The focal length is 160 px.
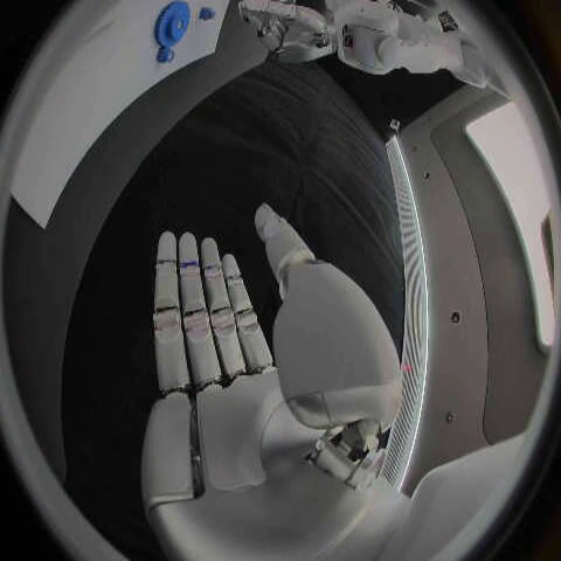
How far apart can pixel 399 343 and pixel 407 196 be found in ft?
4.87

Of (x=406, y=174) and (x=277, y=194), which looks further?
(x=406, y=174)

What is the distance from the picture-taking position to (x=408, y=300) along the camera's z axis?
113.4cm

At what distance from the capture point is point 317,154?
0.90 m

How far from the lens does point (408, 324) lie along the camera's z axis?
42.28 inches

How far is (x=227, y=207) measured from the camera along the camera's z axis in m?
0.57

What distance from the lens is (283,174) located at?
2.426 feet

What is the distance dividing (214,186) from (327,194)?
0.65m

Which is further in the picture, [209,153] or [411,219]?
[411,219]

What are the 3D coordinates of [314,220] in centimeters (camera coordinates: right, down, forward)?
(20.3, -24.9, 78.2)

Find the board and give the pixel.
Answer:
(94, 105)

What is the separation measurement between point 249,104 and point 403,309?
1.72m

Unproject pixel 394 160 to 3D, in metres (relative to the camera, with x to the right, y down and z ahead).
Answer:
(1.842, -1.489, 1.763)

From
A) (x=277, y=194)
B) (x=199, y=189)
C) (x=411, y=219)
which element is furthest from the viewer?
(x=411, y=219)

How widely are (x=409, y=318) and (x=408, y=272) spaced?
14.72 inches

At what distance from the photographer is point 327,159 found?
0.95 m

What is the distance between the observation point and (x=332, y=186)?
2.987 ft

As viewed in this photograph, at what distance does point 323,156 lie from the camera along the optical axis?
935 mm
